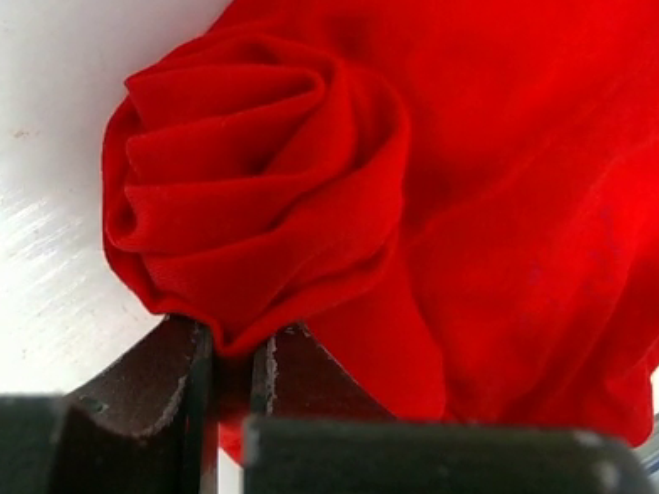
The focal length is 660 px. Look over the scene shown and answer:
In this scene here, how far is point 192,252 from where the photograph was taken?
4.66 inches

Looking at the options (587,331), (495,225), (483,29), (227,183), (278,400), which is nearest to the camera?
(278,400)

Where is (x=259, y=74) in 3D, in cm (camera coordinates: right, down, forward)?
(-1.3, -3.1, 11.7)

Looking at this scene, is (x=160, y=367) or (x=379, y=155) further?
(x=379, y=155)

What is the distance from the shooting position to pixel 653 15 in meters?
0.15

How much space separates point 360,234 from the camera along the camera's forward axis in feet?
0.42

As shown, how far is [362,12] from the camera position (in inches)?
5.12

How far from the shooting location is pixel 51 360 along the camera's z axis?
16.6cm

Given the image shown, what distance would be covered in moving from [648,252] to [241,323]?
0.17 m

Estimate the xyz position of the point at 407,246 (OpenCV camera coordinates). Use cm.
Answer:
(2.1, 0.0, 18.0)

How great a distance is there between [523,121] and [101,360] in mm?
124

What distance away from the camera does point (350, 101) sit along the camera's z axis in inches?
4.94

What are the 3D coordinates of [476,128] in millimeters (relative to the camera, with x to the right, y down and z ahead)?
(35, -28, 157)

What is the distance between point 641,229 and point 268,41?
157mm

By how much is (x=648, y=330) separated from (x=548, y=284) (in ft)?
0.20

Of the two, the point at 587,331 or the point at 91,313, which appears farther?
the point at 587,331

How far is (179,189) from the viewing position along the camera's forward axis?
0.375 feet

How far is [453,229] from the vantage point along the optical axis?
0.18 m

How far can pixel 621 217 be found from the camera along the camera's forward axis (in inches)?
8.41

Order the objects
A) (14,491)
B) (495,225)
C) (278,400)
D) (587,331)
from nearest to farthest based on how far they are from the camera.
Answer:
(14,491) → (278,400) → (495,225) → (587,331)

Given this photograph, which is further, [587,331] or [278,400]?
[587,331]

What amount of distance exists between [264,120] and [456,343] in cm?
12.5

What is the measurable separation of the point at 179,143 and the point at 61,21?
0.099 feet
